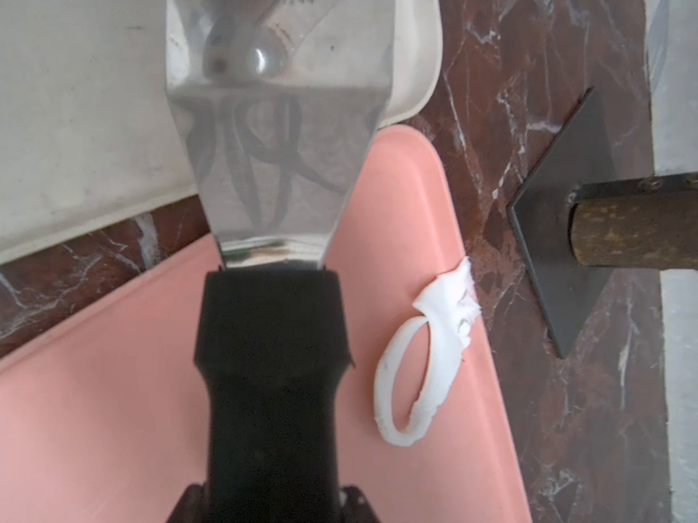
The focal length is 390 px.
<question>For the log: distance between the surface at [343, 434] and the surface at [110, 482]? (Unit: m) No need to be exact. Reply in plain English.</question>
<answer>The vector from the surface at [343, 434] to the surface at [110, 482] has a length of 0.11 metres.</answer>
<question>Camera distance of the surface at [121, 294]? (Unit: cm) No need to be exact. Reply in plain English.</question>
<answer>The camera sees the surface at [121, 294] at a depth of 11 centimetres.</answer>
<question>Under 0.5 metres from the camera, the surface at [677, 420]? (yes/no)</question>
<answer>no</answer>
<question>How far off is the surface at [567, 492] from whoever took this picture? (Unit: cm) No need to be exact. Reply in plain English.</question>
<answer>The range from the camera to the surface at [567, 492] is 38 centimetres.</answer>
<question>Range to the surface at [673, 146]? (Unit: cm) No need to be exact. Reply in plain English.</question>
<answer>The camera sees the surface at [673, 146] at a depth of 47 centimetres.</answer>
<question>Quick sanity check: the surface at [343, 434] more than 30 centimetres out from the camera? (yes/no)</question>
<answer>no</answer>
